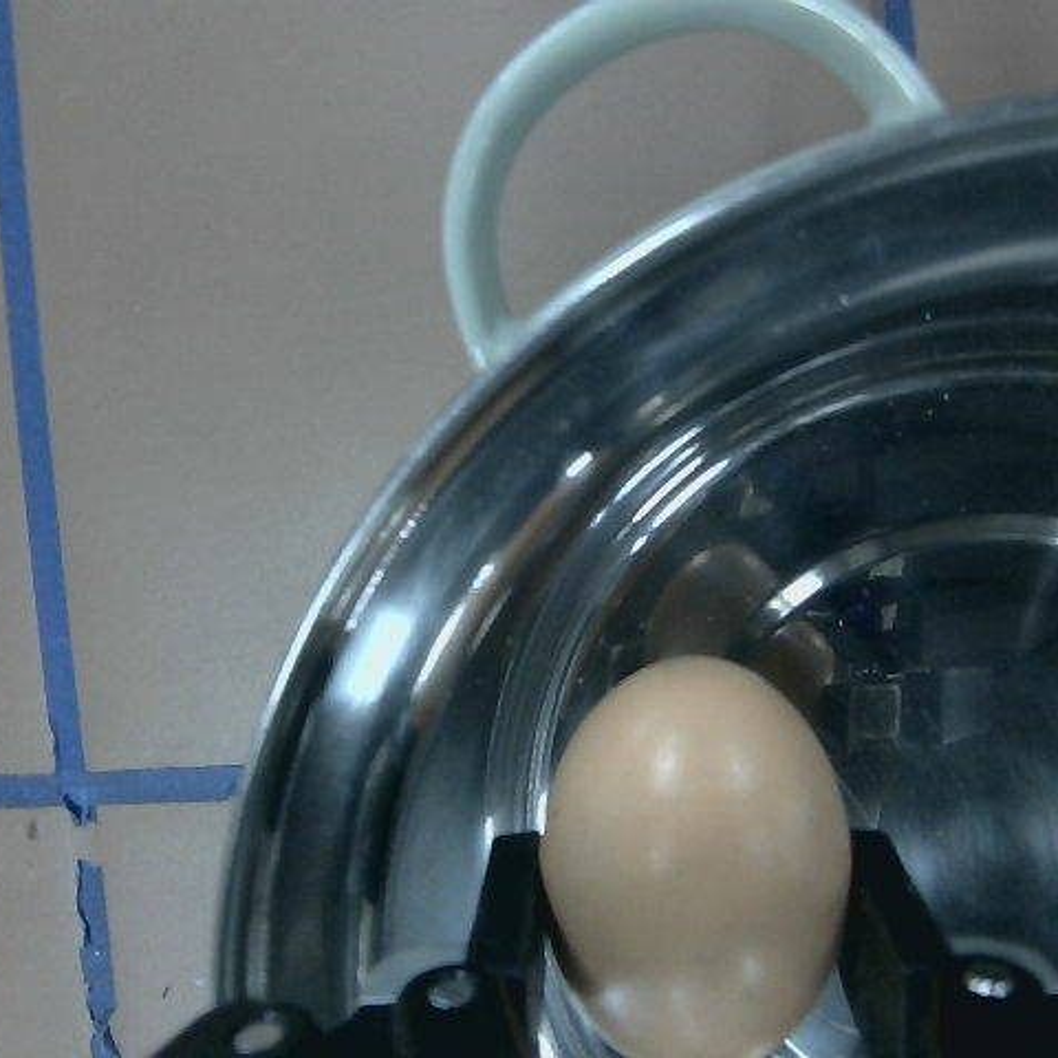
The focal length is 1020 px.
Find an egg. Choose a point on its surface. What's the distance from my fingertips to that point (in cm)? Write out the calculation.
Where the fingertips would meet: at (686, 898), depth ≈ 16.0 cm
Egg: at (697, 843), depth ≈ 12.9 cm
Ahead = object depth − fingertip depth = 12.9 − 16.0 = -3.1 cm
Right of the fingertips ≈ -0.1 cm
Down from the fingertips ≈ -1.8 cm
Total distance = √(ahead² + right² + down²) = √((-3.1)² + (-0.1)² + (-1.8)²) = 3.6 cm
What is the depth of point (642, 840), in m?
0.13
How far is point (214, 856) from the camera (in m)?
0.29
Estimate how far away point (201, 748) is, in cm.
28.6
